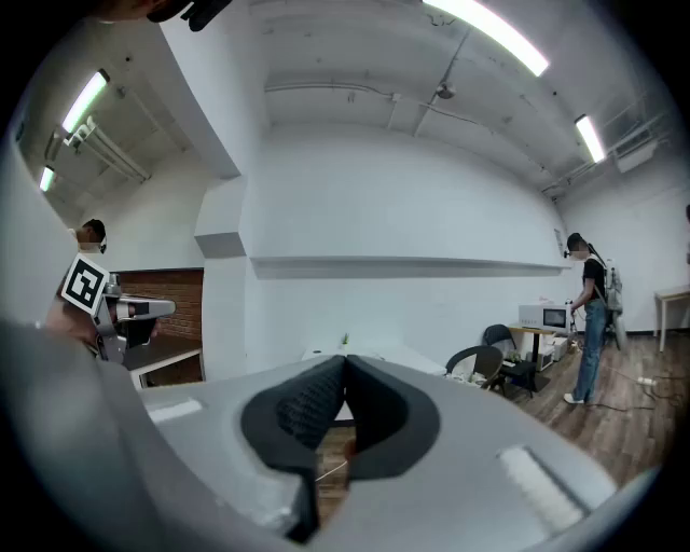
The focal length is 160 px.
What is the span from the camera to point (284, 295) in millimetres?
1301

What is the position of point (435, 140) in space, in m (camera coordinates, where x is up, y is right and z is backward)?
(1.755, 1.167, -1.602)

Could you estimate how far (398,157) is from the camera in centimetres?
146.9

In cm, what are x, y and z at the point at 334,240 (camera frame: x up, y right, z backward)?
(26.5, -8.3, -124.3)

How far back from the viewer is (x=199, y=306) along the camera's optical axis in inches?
48.35

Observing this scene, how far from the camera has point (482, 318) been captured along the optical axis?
4.710 feet

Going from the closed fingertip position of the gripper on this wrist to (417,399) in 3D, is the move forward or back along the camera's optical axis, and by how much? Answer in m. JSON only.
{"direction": "back", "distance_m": 0.055}

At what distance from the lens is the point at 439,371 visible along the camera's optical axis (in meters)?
0.751

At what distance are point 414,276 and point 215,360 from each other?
183.8 cm

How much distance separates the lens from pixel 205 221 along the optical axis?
997mm

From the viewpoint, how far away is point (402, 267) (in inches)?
56.34

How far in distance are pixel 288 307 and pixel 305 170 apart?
4.078ft

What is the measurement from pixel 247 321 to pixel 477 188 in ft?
9.160

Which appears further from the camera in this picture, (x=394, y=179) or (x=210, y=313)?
(x=394, y=179)

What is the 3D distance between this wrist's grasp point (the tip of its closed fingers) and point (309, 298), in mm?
1253

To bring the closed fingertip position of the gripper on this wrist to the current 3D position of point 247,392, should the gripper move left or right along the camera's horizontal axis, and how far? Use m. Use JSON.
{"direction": "left", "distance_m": 0.030}

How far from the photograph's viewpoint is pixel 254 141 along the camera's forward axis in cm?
118.2

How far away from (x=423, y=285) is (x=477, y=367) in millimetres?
968

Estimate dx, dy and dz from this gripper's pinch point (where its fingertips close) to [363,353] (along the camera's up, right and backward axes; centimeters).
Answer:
(-53.2, 14.4, -103.9)

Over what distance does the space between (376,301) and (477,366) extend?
3.868 feet

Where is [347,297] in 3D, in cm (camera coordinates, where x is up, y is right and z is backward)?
(-18.4, 1.8, -134.7)

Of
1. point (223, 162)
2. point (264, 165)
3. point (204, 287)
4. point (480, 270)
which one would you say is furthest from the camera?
point (480, 270)

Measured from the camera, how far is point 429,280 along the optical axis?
1.437 m

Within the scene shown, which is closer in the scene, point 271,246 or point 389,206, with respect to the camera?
point 271,246

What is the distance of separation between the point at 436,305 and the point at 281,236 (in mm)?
1489

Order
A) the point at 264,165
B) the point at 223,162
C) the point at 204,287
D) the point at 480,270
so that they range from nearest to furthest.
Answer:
1. the point at 223,162
2. the point at 204,287
3. the point at 264,165
4. the point at 480,270

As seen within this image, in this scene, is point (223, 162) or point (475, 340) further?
point (475, 340)
